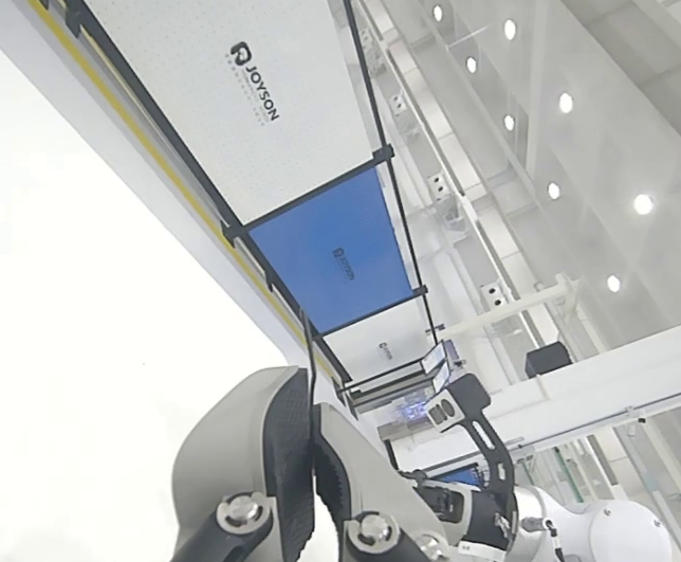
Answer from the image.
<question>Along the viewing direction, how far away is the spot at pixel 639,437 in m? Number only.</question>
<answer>4.64</answer>
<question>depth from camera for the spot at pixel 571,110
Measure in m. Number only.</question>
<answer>5.23</answer>
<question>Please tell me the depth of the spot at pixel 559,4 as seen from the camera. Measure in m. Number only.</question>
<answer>5.19</answer>
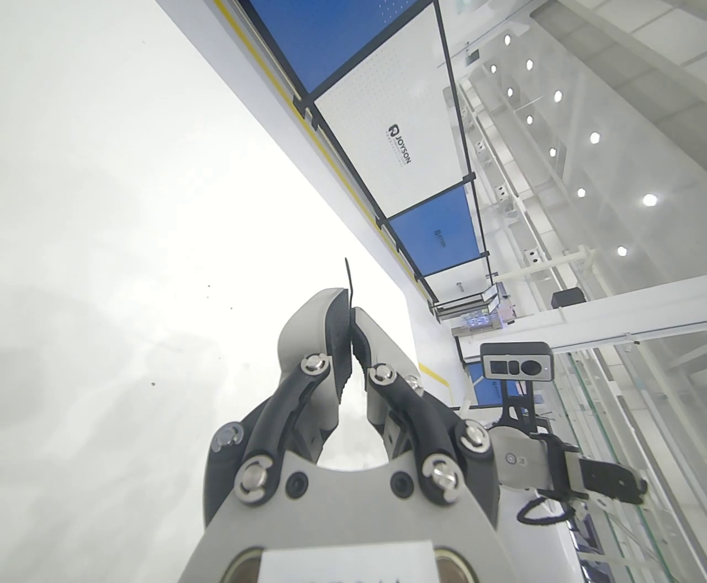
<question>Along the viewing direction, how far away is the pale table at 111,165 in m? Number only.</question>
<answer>0.18</answer>
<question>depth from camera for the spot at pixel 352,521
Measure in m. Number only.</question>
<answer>0.05</answer>
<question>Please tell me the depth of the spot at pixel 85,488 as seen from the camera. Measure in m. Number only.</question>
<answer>0.13</answer>
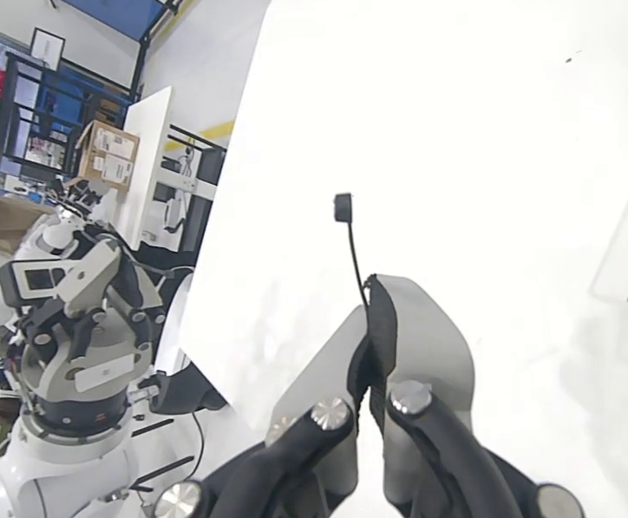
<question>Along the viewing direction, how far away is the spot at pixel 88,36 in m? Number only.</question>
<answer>4.54</answer>
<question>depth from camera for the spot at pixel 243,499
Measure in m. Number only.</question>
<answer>0.07</answer>
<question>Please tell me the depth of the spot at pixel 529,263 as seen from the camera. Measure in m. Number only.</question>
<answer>0.22</answer>
